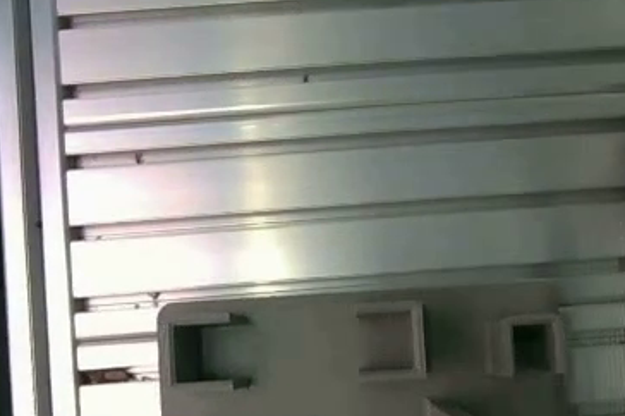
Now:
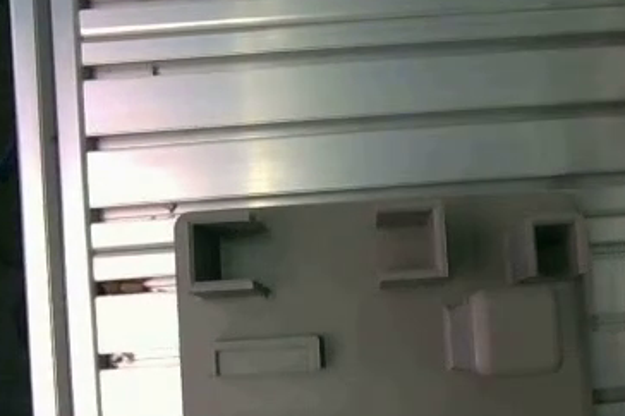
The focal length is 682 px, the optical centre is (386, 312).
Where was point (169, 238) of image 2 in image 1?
[152, 327]
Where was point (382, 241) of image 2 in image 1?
[363, 333]
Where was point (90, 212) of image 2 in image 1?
[74, 301]
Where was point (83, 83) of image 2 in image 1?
[66, 173]
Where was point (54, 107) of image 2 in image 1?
[37, 195]
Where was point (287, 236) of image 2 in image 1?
[270, 330]
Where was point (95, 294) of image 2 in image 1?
[79, 384]
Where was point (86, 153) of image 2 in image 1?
[70, 243]
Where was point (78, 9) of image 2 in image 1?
[62, 99]
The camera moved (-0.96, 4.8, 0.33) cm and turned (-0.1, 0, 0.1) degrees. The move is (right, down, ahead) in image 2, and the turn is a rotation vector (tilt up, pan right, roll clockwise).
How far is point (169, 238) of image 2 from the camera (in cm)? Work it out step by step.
In image 1: (152, 327)
Lens distortion: small
Without the rotation = (152, 327) rotated by (0.1, 0, -0.1) degrees = (152, 326)
Shift in y = 326 - 238 = 88 px
Pixels from centre = 326 - 312 = 14 px
Depth = (focal length · move down - pixels from centre · move ahead) / shift = (682 · 4.8 - 14 · 0.33) / 88 = (3273.6 - 4.62) / 88 = 3268.98 / 88 = 37.1 cm
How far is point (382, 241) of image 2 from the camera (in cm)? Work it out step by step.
In image 1: (363, 333)
Lens distortion: small
Without the rotation = (363, 333) rotated by (0.1, 0, -0.1) degrees = (363, 332)
Shift in y = 332 - 241 = 91 px
Pixels from centre = 332 - 312 = 20 px
Depth = (focal length · move down - pixels from centre · move ahead) / shift = (682 · 4.8 - 20 · 0.33) / 91 = (3273.6 - 6.6) / 91 = 3267 / 91 = 35.9 cm
